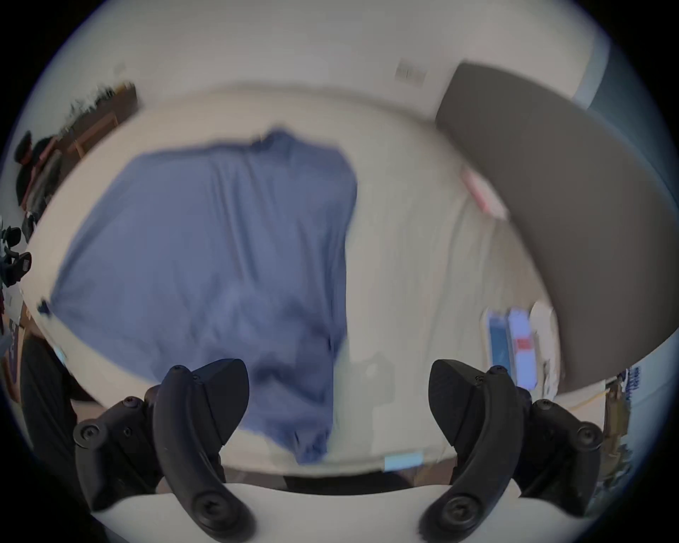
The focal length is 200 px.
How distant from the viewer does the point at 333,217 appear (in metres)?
0.31

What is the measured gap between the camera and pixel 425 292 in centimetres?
28.5

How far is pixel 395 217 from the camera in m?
0.35

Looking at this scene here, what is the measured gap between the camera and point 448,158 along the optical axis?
1.964 ft

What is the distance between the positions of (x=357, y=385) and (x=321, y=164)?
15.84 inches

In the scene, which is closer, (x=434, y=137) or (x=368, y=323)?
(x=368, y=323)

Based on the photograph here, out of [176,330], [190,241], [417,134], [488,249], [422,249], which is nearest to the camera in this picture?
[176,330]

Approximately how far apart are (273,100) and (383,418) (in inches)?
38.63

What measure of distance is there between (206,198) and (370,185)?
0.31m

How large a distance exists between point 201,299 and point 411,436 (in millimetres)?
308

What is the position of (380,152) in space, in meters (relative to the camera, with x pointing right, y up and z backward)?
(0.109, 0.316, -0.468)

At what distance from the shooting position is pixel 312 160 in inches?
15.14

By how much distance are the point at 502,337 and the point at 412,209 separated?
30.3 cm

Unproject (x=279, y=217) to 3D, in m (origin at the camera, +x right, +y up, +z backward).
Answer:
(-0.091, 0.081, -0.288)

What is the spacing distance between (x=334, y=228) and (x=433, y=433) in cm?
32.4

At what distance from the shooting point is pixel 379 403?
0.20 m

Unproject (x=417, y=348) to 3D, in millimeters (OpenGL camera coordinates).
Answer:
(103, -101, -240)

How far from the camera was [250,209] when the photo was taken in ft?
0.94

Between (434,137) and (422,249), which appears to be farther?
(434,137)

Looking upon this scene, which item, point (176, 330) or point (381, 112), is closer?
point (176, 330)

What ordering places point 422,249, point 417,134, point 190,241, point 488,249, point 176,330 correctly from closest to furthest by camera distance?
point 176,330, point 190,241, point 422,249, point 488,249, point 417,134

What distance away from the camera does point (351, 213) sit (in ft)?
1.07

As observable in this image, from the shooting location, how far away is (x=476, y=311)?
0.942ft
